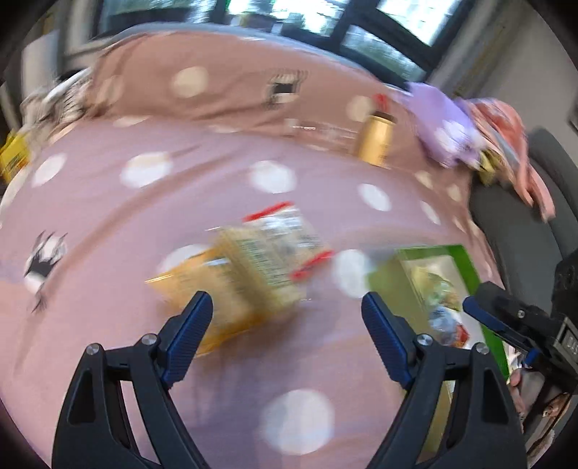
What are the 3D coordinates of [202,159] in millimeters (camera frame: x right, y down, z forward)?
(-132, -115, 302)

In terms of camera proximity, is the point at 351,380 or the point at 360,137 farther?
the point at 360,137

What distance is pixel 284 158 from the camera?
37.6 centimetres

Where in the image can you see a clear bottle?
[325, 130]

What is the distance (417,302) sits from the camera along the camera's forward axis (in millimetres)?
199

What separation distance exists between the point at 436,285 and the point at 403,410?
0.309m

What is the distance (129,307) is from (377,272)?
28.2 centimetres

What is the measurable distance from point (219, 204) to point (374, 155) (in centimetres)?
39.6

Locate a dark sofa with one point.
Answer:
(524, 235)

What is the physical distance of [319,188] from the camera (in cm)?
35.9

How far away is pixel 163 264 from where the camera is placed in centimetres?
20.1

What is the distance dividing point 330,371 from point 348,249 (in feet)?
0.544

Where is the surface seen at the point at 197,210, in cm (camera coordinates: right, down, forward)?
(-11.3, -3.0, 25.2)

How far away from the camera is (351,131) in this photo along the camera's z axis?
47.5cm

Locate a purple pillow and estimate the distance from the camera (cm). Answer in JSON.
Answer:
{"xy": [444, 134], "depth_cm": 45.5}

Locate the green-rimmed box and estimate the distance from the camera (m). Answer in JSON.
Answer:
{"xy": [434, 253], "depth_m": 0.279}

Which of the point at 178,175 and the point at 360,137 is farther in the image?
the point at 360,137

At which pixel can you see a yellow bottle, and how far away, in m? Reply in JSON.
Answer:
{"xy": [376, 144], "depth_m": 0.477}

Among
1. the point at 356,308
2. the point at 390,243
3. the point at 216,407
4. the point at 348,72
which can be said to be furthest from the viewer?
the point at 348,72

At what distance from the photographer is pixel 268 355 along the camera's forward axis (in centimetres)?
18.8

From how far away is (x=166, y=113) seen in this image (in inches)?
14.36

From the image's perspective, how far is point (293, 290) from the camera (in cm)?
21.2
